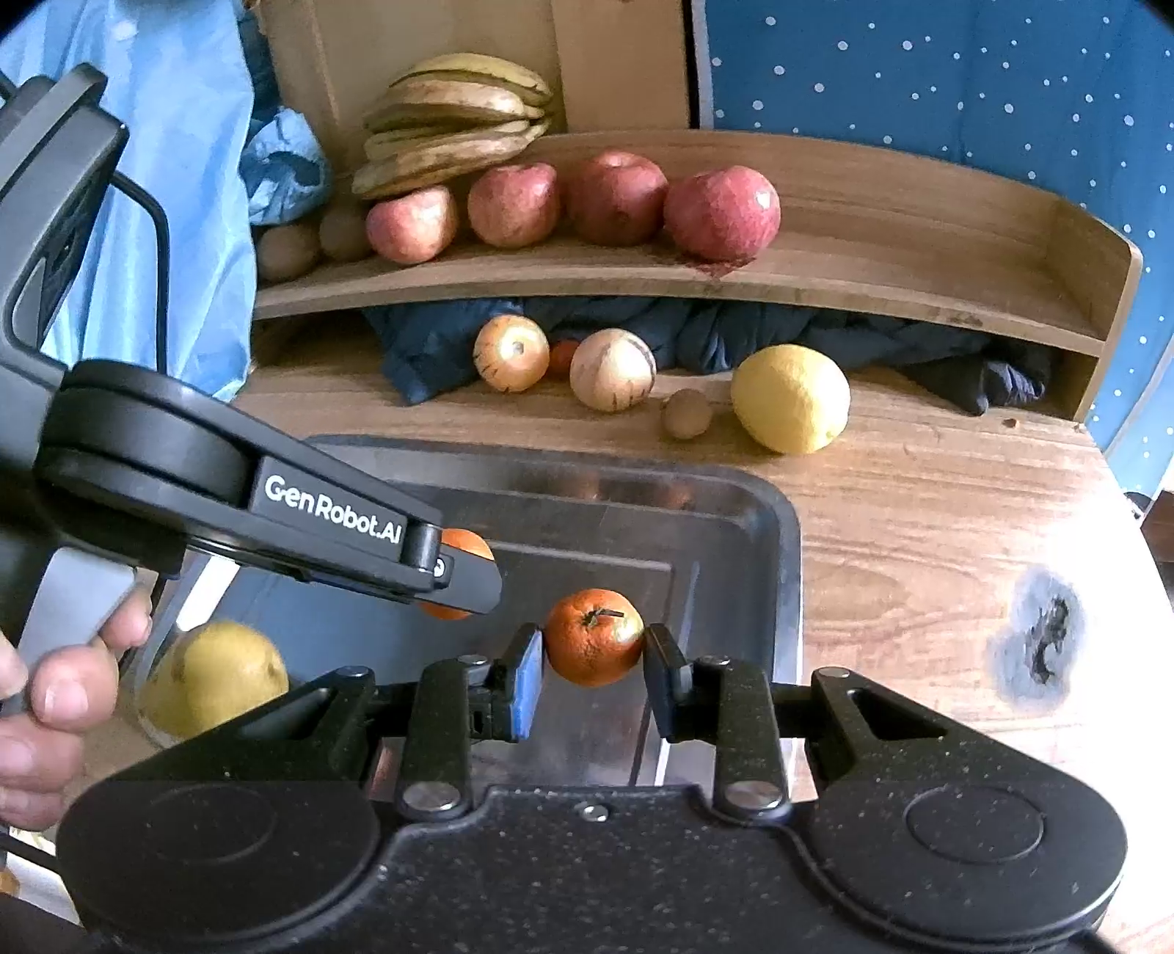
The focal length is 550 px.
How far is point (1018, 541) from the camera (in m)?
0.219
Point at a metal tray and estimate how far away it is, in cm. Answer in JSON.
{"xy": [698, 544], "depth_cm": 24.4}
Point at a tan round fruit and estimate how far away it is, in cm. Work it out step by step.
Position in the image: (511, 352)
Edge pixels: (473, 354), (549, 354)
Size in pixels = 549 - 473 = 76 px
Actual size ≈ 4.6 cm
Distance = focal length * actual size / size in pixels = 550 * 4.6 / 76 = 33.3 cm
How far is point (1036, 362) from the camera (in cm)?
26.2
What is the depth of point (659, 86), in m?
0.294
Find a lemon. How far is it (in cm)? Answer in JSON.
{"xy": [789, 392], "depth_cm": 24.5}
